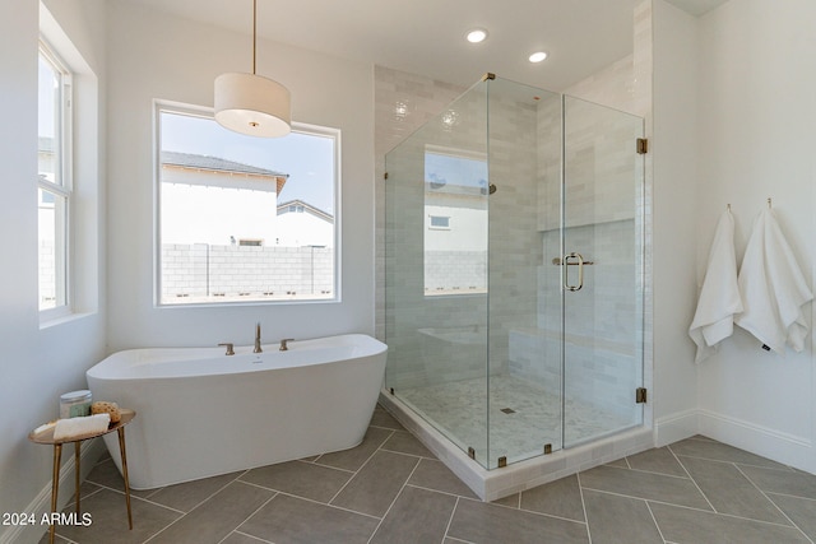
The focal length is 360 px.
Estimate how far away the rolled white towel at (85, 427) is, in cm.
148.7
